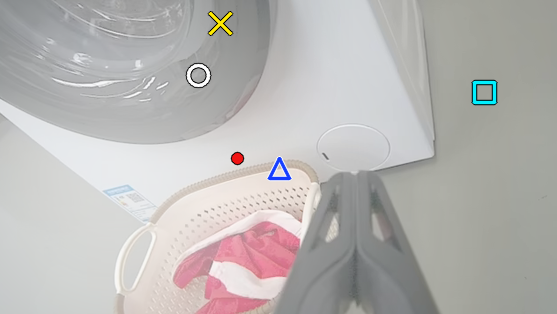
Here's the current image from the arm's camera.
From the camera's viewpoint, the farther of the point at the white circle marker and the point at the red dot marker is the point at the red dot marker.
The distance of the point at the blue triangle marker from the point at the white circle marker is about 17.8 cm.
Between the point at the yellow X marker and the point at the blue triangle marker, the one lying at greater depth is the point at the blue triangle marker.
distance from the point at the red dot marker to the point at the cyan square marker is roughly 43.6 cm
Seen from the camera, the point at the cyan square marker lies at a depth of 70.9 cm.
